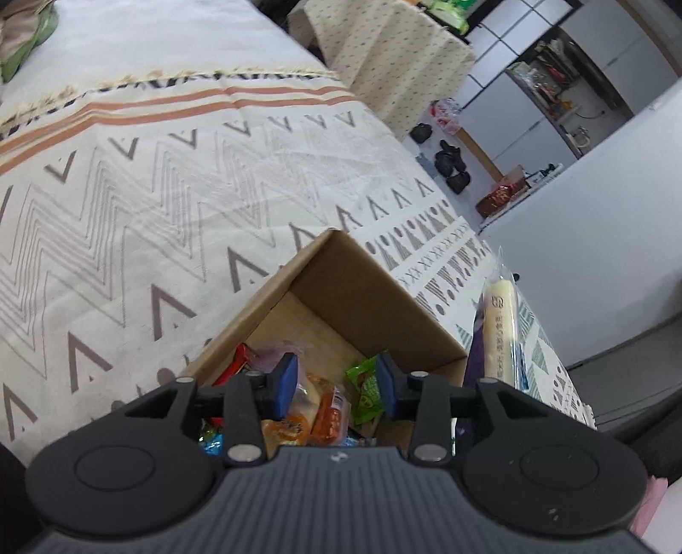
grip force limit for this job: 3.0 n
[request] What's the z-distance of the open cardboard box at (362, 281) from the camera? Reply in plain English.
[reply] Measured from the camera, the open cardboard box at (362, 281) is 23.5 centimetres away.
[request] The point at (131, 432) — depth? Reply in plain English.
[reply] The point at (131, 432) has a depth from the camera of 5.7 centimetres.
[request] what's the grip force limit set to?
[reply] 3.0 n
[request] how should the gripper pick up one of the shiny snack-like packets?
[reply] pinch it gently so the wrapper doesn't tear and the contents don't get crushed.
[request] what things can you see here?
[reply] cardboard box, colourful packets, patterned cloth, black gripper, dark shoes
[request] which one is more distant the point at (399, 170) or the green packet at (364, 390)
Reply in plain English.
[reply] Measured from the camera, the farther of the point at (399, 170) and the green packet at (364, 390) is the point at (399, 170).
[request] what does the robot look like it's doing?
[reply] it seems to be picking wrapped items out of a box or packing them into it.
